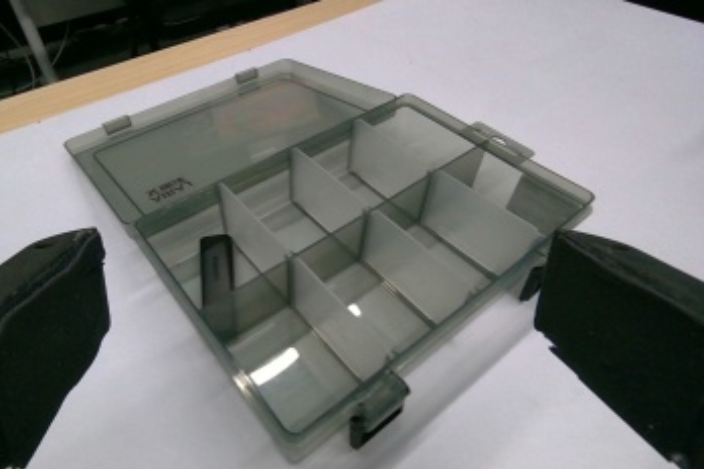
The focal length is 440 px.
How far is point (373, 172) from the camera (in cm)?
27.7
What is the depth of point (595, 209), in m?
0.273
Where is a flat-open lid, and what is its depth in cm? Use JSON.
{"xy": [164, 150], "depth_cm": 30.8}
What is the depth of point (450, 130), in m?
0.272
